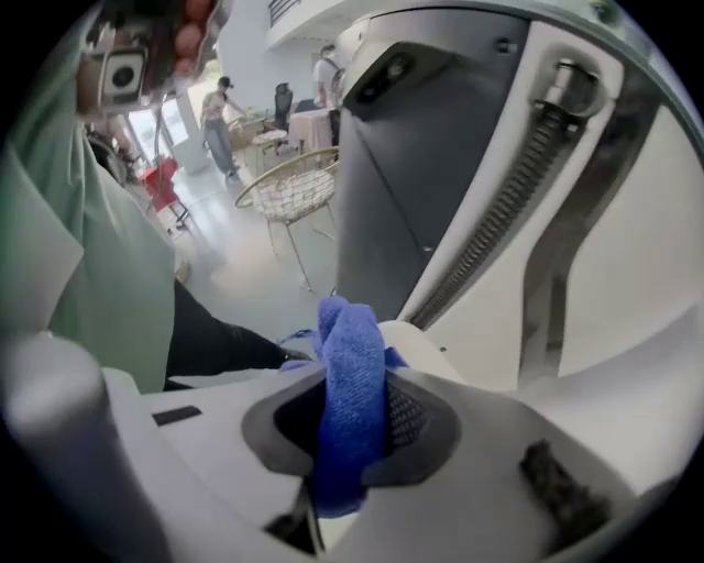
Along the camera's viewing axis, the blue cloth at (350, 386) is 3 inches out.
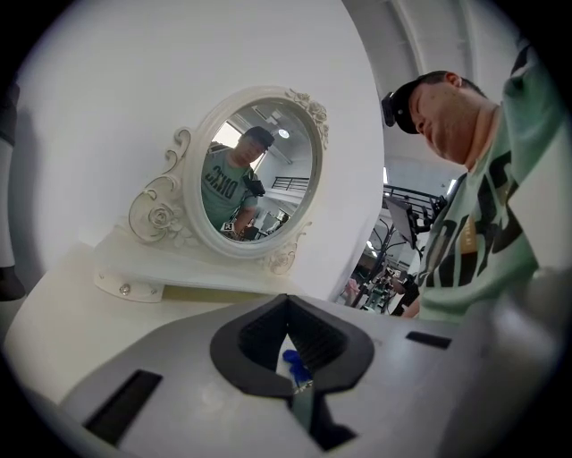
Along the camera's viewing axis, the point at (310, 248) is 30 inches out.
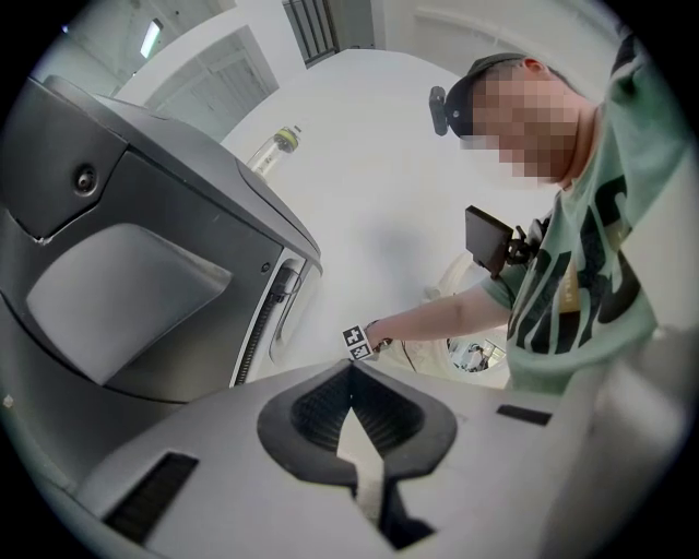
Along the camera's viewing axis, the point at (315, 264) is 13 inches out.
